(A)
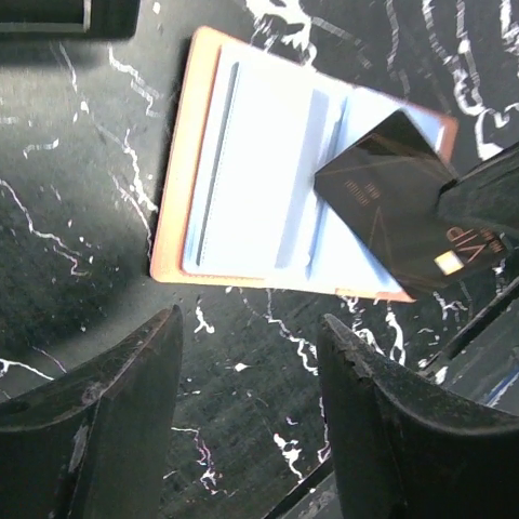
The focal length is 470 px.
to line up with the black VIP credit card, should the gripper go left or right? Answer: right
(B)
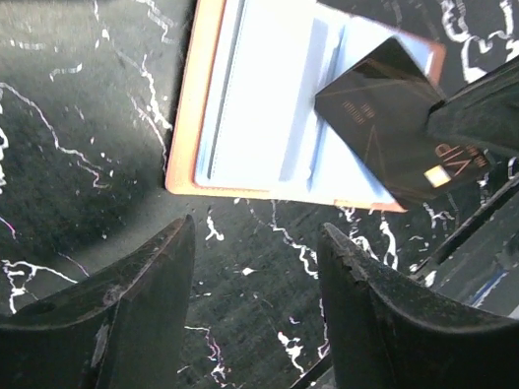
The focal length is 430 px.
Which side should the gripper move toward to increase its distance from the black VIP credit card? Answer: left
